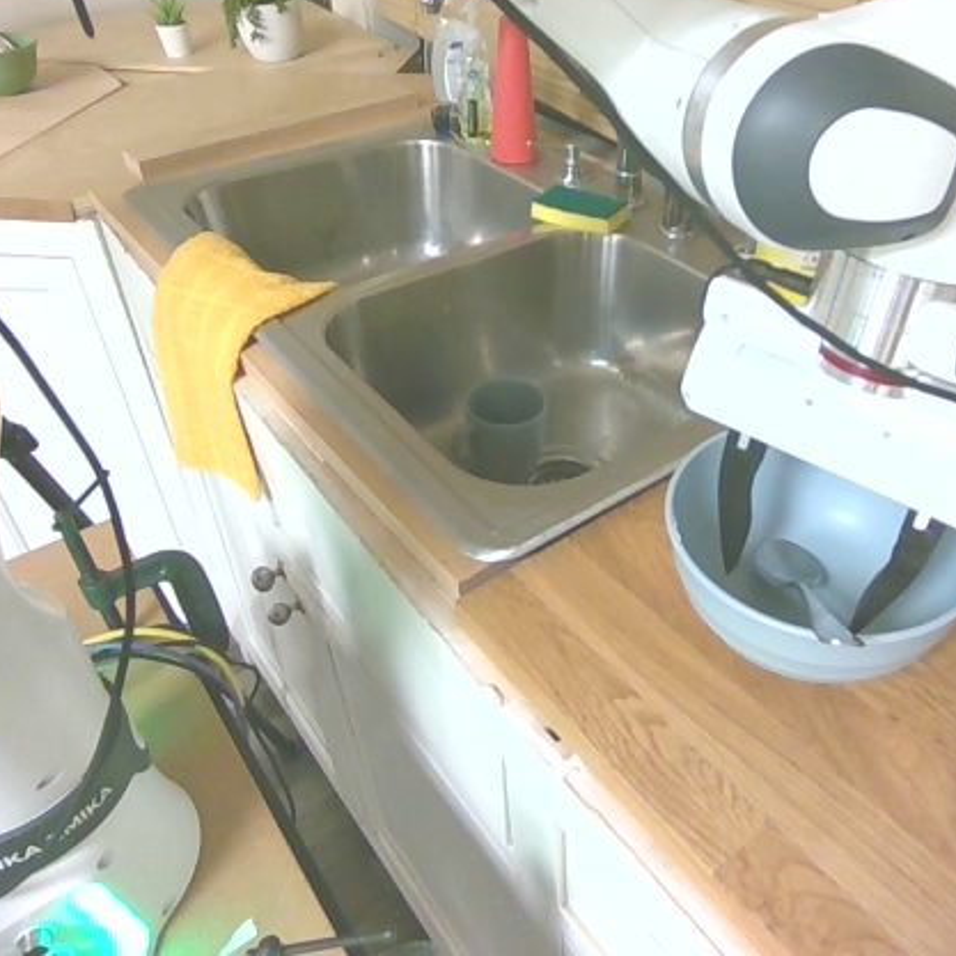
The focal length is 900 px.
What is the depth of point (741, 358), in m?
0.511
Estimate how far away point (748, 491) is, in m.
0.537
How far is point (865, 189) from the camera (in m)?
0.366
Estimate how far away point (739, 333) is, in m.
0.505
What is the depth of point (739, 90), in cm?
36.0
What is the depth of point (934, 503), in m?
0.465
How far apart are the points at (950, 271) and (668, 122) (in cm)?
14.7
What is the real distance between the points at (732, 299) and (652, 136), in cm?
11.3
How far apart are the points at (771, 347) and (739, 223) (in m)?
0.125
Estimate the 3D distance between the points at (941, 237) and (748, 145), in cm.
11.4
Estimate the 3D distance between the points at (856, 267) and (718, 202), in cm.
8.7
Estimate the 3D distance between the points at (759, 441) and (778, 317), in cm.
7.6
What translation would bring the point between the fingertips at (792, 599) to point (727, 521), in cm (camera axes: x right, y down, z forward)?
-3.9, -4.8, -0.1
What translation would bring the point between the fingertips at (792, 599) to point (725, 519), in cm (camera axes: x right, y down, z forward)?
-4.1, -4.9, 0.0
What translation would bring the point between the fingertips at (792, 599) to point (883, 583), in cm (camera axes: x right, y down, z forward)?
3.9, -2.0, -5.0
